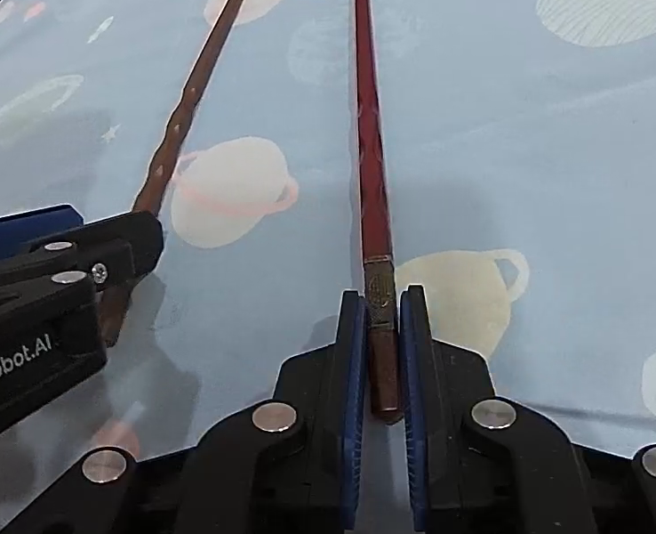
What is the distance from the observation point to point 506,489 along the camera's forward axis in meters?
0.07

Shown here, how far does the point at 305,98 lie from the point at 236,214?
47 mm

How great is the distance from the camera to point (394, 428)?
4.70 inches

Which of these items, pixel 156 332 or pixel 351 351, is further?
pixel 156 332

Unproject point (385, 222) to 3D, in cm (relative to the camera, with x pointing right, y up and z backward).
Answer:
(1.5, 1.1, -14.1)

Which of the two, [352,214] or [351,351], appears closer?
[351,351]

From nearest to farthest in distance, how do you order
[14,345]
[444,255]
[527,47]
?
[14,345] → [444,255] → [527,47]

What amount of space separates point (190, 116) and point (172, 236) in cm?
5.1

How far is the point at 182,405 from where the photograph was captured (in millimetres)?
141

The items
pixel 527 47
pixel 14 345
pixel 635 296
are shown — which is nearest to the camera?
pixel 14 345

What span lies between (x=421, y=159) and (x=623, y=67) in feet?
0.23

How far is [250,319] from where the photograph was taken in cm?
14.6

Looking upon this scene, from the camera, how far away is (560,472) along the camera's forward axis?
0.220ft

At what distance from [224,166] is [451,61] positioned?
81 mm

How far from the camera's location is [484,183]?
0.14 metres

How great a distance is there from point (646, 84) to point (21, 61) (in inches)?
12.85

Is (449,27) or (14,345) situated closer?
(14,345)

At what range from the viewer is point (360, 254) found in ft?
0.47

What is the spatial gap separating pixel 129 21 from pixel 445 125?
19.0cm

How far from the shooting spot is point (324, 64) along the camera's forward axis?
0.18 metres

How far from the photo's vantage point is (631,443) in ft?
0.32

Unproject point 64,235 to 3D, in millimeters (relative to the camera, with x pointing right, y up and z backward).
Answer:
(-67, 6, -130)

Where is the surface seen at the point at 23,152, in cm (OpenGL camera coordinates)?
(-14.5, 4.7, -22.9)
